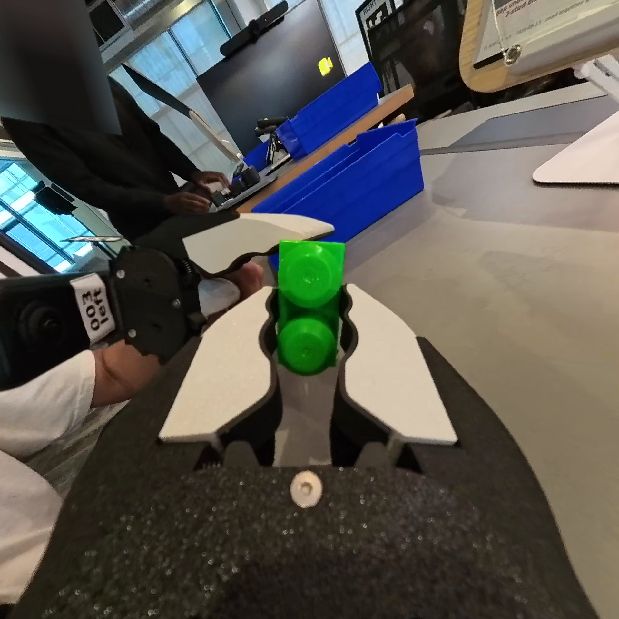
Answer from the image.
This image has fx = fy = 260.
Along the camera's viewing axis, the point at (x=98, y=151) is 77.9 centimeters out.
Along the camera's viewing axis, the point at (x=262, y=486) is 5.0 centimeters out.
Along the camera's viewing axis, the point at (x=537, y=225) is 25.0 centimeters out.
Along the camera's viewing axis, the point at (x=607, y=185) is 24.1 centimeters out.
